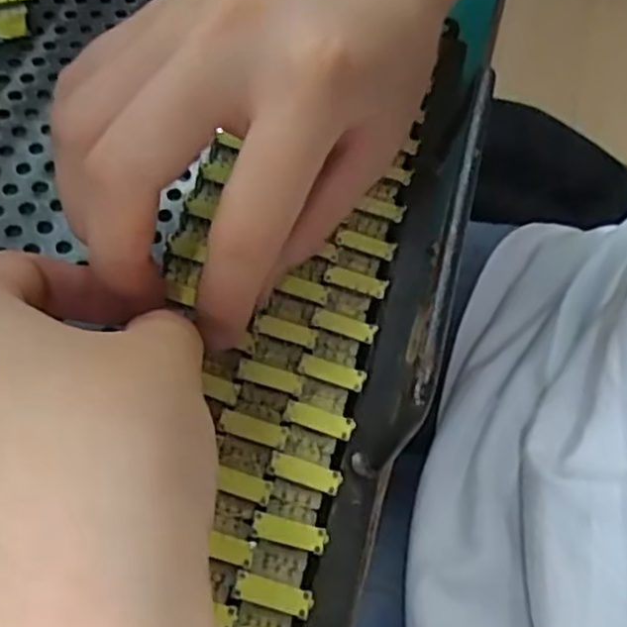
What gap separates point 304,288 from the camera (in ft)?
0.750

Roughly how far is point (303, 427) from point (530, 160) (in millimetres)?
566

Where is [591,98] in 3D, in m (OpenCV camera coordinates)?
(0.283, -0.219, 0.748)

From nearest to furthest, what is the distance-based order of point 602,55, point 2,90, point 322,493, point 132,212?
point 132,212
point 322,493
point 2,90
point 602,55

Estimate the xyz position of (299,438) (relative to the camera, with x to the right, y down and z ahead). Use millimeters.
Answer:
(-4, 36, 206)

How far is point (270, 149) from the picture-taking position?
171 millimetres

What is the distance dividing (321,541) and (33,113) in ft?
0.601

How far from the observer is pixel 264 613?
0.182 metres

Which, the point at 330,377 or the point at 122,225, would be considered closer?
the point at 122,225

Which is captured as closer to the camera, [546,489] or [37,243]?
[37,243]

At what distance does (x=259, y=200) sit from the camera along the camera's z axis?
0.172 meters

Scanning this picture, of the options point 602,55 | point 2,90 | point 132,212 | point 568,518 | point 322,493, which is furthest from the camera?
point 602,55

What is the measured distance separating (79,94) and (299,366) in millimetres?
97

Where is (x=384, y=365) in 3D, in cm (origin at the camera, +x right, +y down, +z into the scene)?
(2.2, 1.6, 22.9)

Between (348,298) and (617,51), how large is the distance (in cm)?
60.8

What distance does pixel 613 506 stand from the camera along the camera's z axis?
0.989 feet

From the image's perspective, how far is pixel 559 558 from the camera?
0.303m

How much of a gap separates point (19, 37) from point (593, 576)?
309 millimetres

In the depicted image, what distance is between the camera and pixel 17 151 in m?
0.249

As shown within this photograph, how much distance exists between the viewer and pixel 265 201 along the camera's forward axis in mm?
173

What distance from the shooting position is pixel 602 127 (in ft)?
2.531

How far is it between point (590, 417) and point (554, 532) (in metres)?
0.052

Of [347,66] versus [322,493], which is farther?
[322,493]
